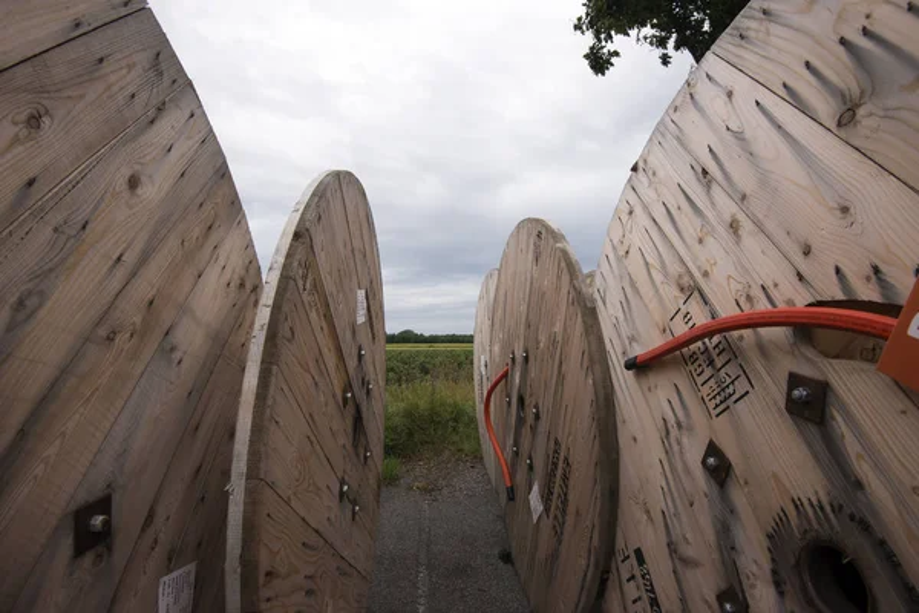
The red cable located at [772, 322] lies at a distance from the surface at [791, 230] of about 0.7 ft.
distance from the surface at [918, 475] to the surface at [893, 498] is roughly 0.2 ft
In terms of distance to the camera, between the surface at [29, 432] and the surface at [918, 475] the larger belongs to the surface at [29, 432].
